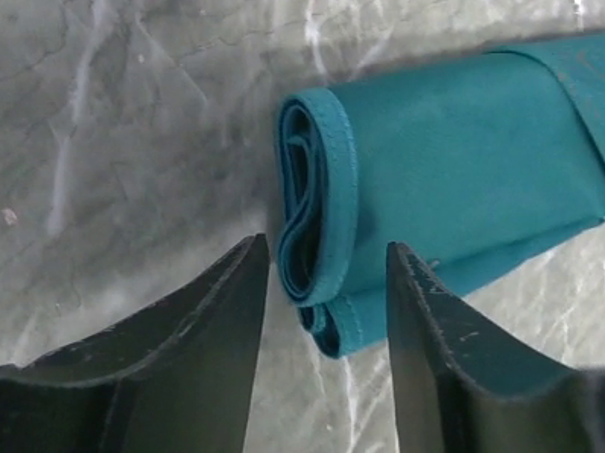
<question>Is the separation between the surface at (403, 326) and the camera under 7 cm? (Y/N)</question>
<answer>N.</answer>
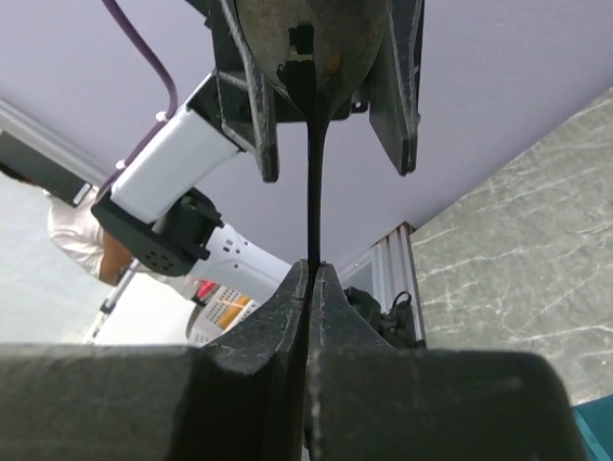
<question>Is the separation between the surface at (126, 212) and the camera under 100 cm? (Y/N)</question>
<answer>Y.</answer>
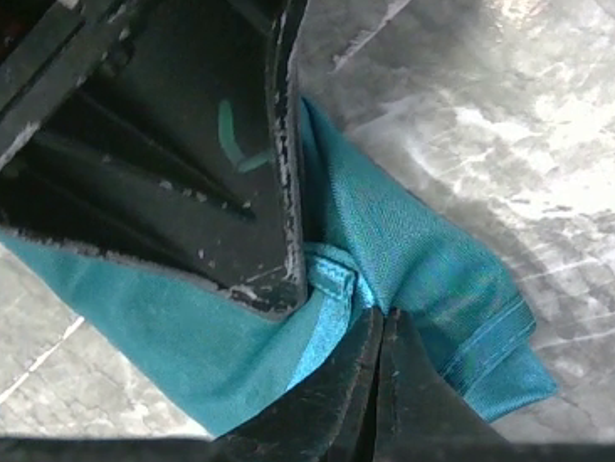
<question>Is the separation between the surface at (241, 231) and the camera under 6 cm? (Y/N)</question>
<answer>N.</answer>
